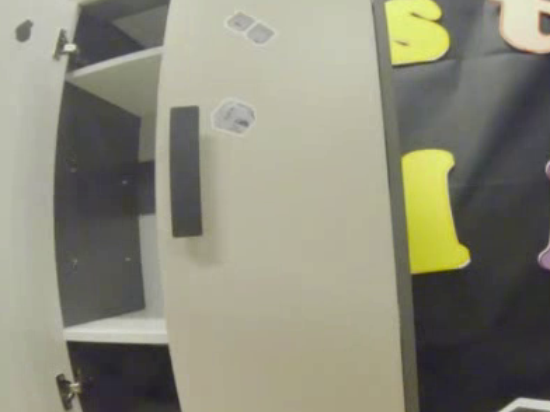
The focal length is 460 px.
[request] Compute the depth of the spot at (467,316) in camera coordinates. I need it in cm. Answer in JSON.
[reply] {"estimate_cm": 88.5}
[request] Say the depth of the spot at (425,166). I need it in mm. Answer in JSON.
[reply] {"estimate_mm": 940}
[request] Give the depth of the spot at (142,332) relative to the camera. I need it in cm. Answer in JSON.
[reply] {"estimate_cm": 58.0}
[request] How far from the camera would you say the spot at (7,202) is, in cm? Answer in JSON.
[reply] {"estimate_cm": 52.6}
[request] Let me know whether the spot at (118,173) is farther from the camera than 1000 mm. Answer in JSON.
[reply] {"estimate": false}
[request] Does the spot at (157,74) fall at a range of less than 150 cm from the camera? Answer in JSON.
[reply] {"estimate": true}
